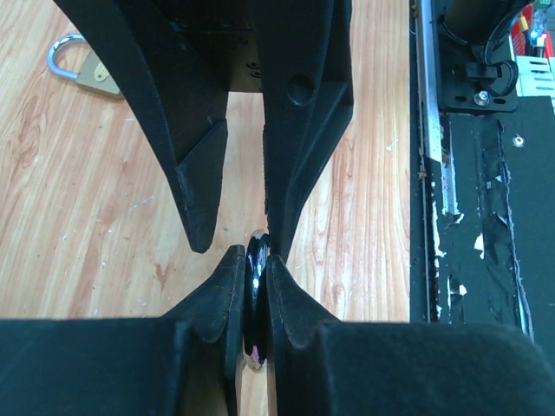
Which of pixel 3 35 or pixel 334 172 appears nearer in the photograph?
pixel 334 172

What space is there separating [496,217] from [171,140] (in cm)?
29.6

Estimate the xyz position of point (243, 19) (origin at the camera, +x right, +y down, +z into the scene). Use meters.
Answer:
(-0.011, -0.061, 0.121)

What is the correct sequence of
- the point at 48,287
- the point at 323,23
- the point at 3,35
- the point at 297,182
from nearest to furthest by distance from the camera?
the point at 323,23, the point at 297,182, the point at 48,287, the point at 3,35

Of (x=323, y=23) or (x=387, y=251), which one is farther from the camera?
(x=387, y=251)

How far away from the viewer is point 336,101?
14.7cm

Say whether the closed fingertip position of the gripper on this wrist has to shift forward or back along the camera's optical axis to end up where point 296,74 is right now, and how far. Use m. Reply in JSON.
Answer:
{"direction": "back", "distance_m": 0.046}

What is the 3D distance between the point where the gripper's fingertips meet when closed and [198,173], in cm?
4.2

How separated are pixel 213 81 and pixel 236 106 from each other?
0.677 feet

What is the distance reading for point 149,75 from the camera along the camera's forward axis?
0.378 feet

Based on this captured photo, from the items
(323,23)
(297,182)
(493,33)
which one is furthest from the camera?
(493,33)

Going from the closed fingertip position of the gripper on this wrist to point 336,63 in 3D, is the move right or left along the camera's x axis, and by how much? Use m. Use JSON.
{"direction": "right", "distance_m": 0.029}

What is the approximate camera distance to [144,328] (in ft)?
0.111

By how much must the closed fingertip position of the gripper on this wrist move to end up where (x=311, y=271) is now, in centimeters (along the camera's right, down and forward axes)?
(3.6, 3.2, 15.9)

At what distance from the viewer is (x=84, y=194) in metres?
0.330

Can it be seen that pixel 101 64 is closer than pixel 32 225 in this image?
No

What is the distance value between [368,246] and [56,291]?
0.859 ft

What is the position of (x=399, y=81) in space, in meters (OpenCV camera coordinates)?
(0.120, -0.124, 0.375)

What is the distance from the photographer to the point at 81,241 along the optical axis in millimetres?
315

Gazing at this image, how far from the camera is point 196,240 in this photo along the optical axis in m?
0.159

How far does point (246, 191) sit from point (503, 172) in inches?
8.92

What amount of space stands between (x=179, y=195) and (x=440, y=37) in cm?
35.4

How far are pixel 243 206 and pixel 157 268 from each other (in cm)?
8.9

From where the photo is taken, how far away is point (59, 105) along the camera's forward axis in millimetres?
364

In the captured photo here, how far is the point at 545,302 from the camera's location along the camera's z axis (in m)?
0.297

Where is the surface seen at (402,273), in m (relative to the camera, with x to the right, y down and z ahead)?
(0.101, 0.053, 0.308)

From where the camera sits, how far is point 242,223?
32.2cm
